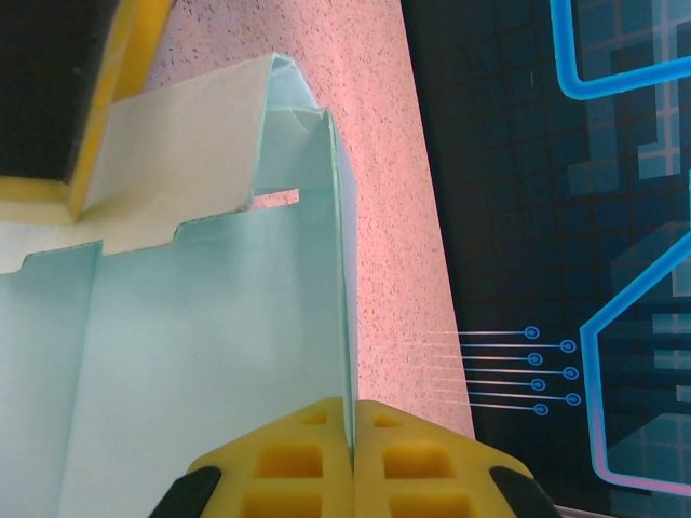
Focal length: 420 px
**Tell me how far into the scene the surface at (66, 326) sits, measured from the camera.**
Estimated at 15.0 cm.

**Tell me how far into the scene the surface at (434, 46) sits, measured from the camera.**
Estimated at 47.1 cm.

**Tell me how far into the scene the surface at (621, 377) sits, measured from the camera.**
Estimated at 49.0 cm.

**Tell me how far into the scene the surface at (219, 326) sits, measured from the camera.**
Estimated at 14.6 cm.

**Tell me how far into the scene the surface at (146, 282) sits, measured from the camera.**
Estimated at 15.7 cm.

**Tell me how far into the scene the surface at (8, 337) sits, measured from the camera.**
Estimated at 13.3 cm.

